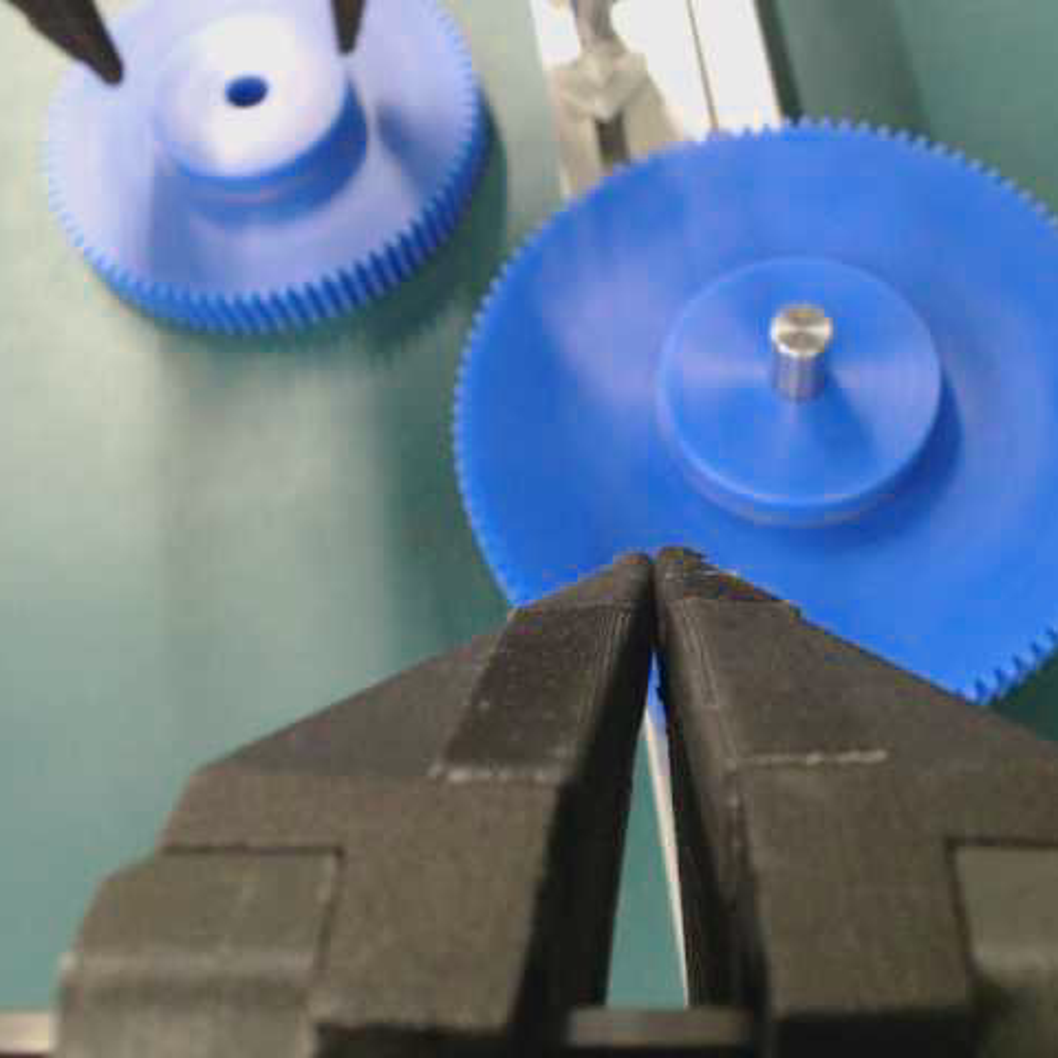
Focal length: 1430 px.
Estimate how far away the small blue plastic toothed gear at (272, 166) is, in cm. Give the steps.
Actual size ≈ 12.1 cm
Edges: (47, 166), (481, 166)
Apparent size = 481 - 47 = 434 px
Distance from the camera = focal length × actual size / apparent size = 1430 × 12.1 / 434 = 39.9 cm
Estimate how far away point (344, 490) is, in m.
0.370
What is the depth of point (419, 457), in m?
0.373
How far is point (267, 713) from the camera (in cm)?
34.8
